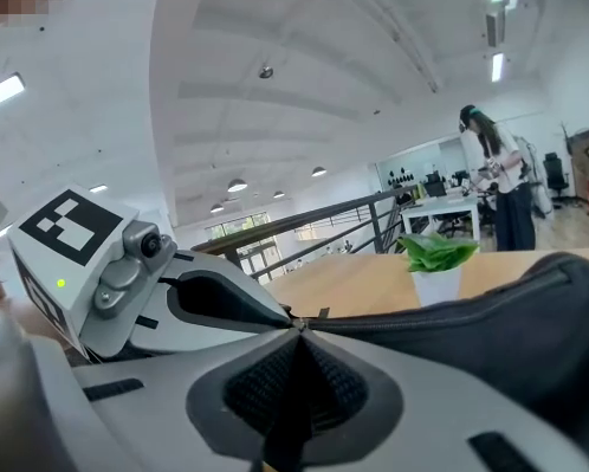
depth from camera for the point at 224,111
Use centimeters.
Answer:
It's roughly 333 cm from the lens.
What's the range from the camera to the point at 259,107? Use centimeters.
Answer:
Somewhere near 355 cm.
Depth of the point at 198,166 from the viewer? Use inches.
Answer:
Maybe 189 in.
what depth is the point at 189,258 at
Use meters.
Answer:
The point at 189,258 sits about 0.14 m away.
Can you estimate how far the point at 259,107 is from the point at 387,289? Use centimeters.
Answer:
They're about 449 cm apart.
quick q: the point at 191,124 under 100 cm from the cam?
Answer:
No
